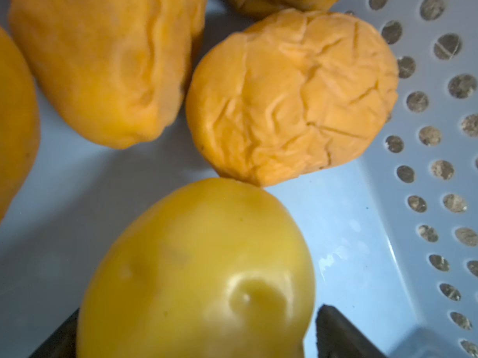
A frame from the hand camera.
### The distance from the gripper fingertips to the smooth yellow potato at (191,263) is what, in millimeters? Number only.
43

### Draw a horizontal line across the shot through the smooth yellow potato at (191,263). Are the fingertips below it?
yes

